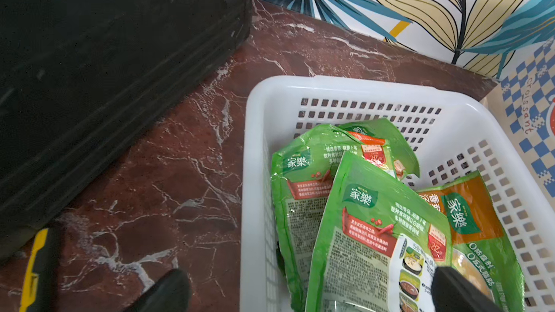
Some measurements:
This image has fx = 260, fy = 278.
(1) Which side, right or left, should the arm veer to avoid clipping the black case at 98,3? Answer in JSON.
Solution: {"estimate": "right"}
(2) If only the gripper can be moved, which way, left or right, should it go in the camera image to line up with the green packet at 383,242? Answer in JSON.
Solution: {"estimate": "right"}
